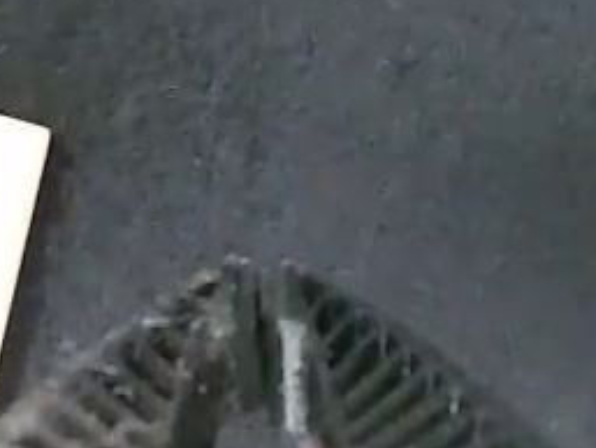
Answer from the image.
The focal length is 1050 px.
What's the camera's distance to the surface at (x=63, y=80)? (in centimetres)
18.0
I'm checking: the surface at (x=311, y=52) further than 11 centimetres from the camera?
Yes.
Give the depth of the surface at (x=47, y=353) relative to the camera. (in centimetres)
18.9
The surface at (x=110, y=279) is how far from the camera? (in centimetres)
18.7
